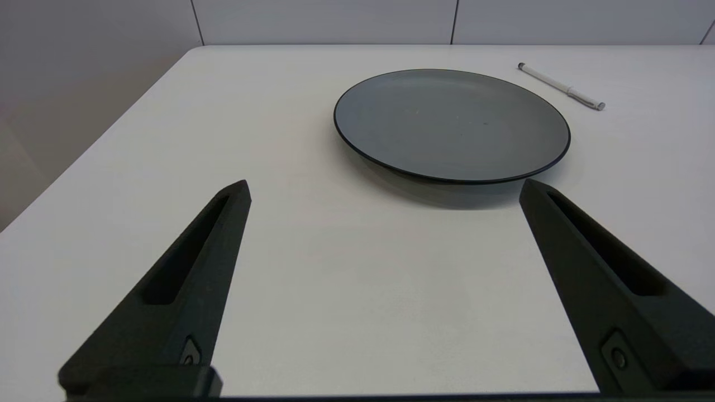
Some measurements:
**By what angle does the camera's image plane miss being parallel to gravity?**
41 deg.

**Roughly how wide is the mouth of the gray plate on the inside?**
20.9 centimeters.

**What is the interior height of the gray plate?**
1.6 centimeters.

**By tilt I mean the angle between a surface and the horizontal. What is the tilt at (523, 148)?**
14 deg.

